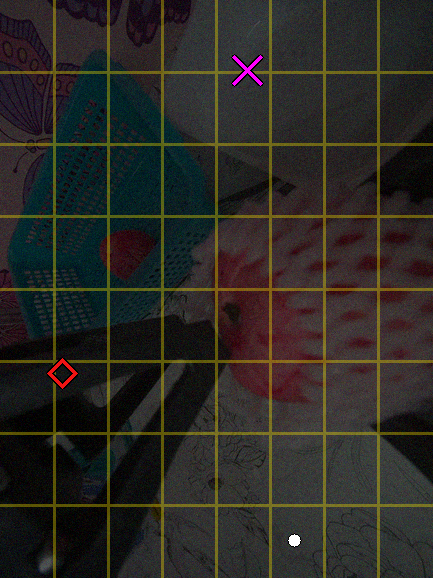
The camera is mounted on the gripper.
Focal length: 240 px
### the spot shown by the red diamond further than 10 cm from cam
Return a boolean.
False

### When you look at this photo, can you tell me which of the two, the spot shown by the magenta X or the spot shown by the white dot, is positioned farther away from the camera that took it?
The spot shown by the magenta X

